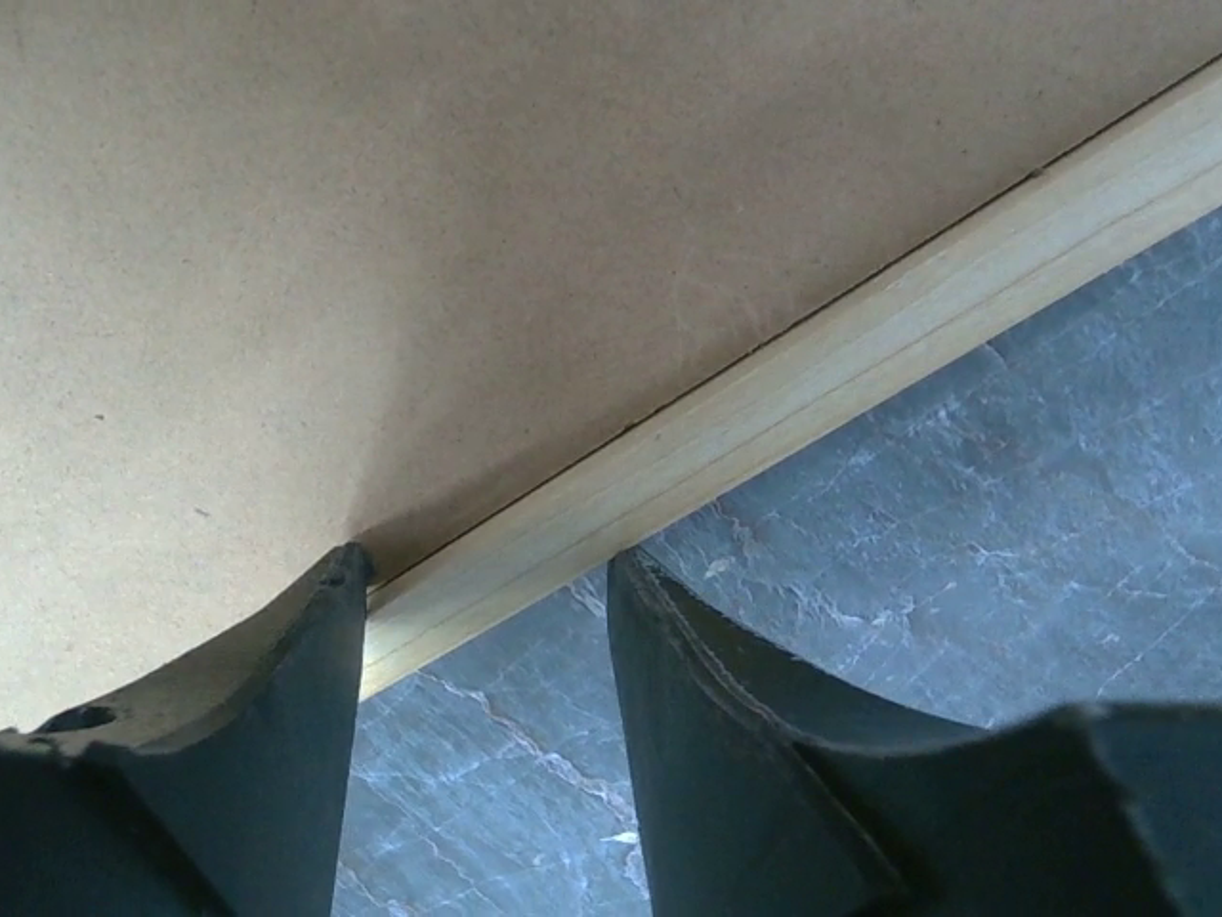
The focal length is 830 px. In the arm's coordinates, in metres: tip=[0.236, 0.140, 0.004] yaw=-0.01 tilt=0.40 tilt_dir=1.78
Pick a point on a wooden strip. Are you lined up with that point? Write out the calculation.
Wooden strip: pixel (1217, 134)
Where the gripper would land: (489, 556)
Error right in the image ≈ 0.095 m
Error up in the image ≈ 0.073 m
Image right, in the arm's axes = (cos(yaw), sin(yaw)) = (cos(-0.01), sin(-0.01)) = (1.000, -0.010)
Image up, in the arm's axes = (-sin(yaw), cos(yaw)) = (0.010, 1.000)
Move = error right * image right + error up * image up = 0.095 * (1.000, -0.010) + 0.073 * (0.010, 1.000) = (0.096, 0.072) m
New position = tip + move = (0.236, 0.140) + (0.096, 0.072) = (0.332, 0.212) m
Length of the move = sqrt(0.096^2 + 0.072^2) = 0.120 m
Lined up (within 0.02 m)? 0.120 >= 0.02, so no
